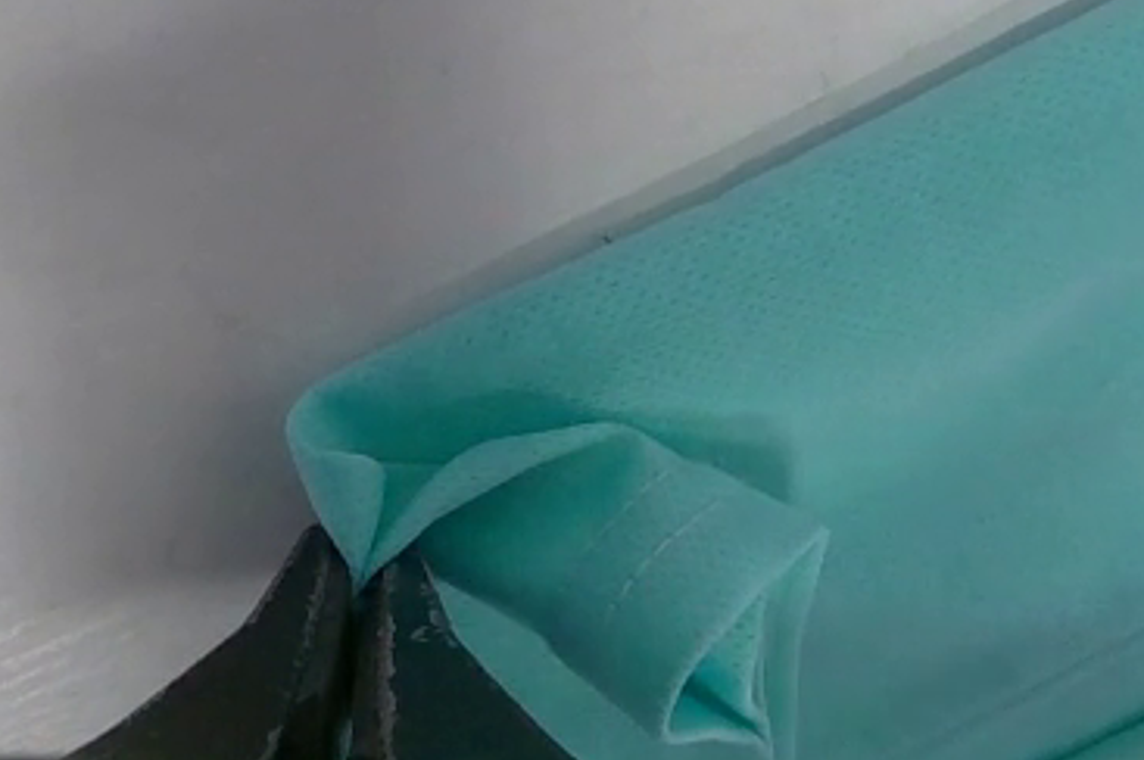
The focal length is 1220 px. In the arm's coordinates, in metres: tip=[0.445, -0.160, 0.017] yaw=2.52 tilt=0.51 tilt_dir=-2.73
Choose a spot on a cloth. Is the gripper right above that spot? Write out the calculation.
Cloth: at (1042, 372)
Where the gripper would land: (366, 555)
Gap right in the picture ~ 0.093 m
Gap up in the picture ~ 0.015 m
Picture right, in the arm's axes = (cos(yaw), sin(yaw)) = (cos(2.52), sin(2.52)) = (-0.813, 0.582)
Picture up, in the arm's axes = (-sin(yaw), cos(yaw)) = (-0.582, -0.813)
Move = gap right * picture right + gap up * picture up = 0.093 * (-0.813, 0.582) + 0.015 * (-0.582, -0.813) = (-0.084, 0.042) m
New position = tip + move = (0.445, -0.160) + (-0.084, 0.042) = (0.361, -0.118) m
Length of the move = sqrt((-0.084)**2 + 0.042**2) = 0.094 m
Lined up (within 0.02 m)? 0.094 >= 0.02, so no
